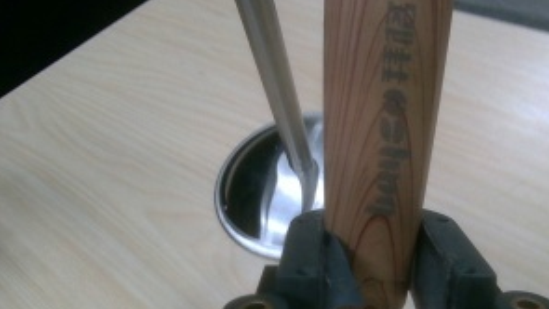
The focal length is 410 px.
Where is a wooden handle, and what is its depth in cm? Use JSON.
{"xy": [386, 26], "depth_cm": 7.3}
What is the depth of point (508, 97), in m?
0.337
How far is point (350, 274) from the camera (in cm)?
8.5
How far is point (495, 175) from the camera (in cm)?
29.8
